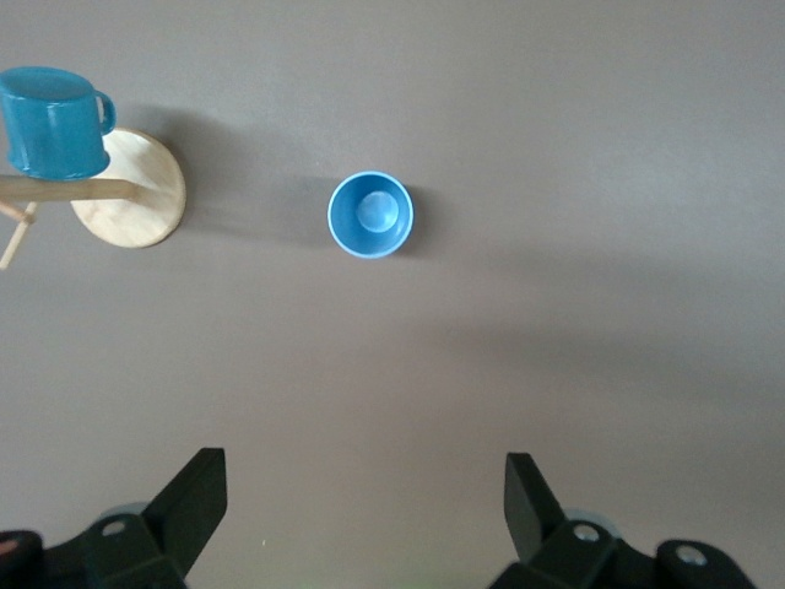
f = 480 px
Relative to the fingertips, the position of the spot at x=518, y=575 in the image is lower.
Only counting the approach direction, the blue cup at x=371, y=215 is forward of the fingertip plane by 38.3cm.
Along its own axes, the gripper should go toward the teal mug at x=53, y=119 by 25.8cm left and 18.4cm up.
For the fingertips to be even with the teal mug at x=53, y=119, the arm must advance 22.1cm.
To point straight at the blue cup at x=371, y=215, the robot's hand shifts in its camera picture up.
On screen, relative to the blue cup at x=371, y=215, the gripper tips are lower.
